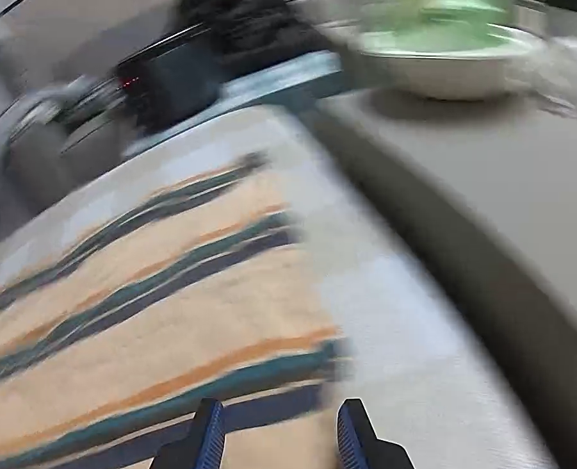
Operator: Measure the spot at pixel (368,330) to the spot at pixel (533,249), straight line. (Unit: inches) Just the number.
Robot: 3.7
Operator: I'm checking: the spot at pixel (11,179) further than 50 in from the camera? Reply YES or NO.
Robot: YES
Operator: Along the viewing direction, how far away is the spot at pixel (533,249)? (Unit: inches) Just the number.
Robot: 6.1
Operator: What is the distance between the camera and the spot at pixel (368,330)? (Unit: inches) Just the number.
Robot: 7.8
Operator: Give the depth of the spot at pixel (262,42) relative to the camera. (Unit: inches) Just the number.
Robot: 47.4
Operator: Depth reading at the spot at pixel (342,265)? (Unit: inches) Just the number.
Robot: 9.5
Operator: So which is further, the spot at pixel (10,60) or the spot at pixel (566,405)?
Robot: spot at pixel (10,60)
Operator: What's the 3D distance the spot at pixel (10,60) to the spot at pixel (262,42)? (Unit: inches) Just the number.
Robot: 53.7
